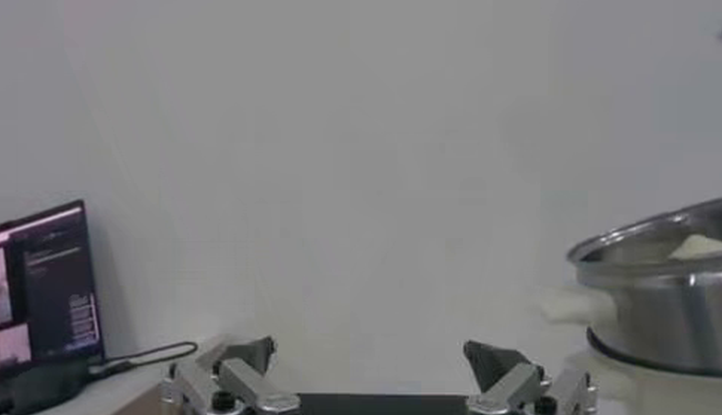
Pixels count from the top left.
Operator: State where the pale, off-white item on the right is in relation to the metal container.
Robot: Inside the metal container
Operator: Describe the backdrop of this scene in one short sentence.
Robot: The backdrop is a plain, pale grey wall.
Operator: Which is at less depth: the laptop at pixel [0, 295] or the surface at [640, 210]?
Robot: The surface at [640, 210] is closer to the camera.
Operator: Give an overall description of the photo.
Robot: A robot gripper's two metal jaws with dark tips reach in from the bottom edge, in front of a plain grey wall. On the left is part of a lit screen with a black cable beside it. On the right is a shiny metal pot, cut off by the edge of the photo, with something pale inside.
